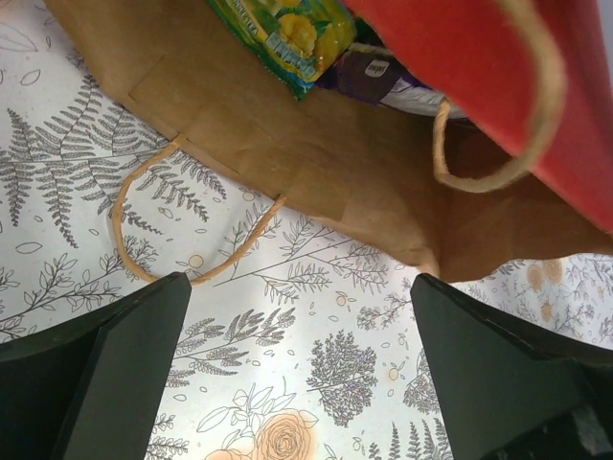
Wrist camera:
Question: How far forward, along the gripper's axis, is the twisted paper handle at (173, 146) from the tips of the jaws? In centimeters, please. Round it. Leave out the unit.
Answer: 11

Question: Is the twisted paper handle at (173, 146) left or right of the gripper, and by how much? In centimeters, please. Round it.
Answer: 8 left

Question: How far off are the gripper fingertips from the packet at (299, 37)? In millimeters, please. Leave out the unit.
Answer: 182

